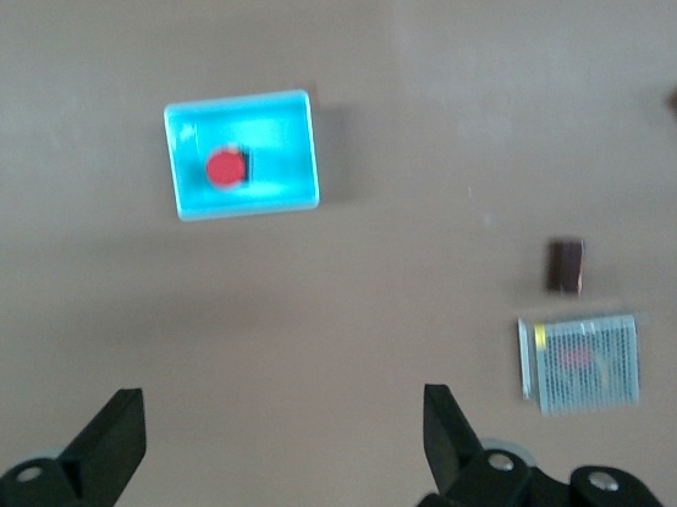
Measured from the fingertips in the gripper frame, the red button lies 8 cm left, 9 cm up and 31 cm forward.
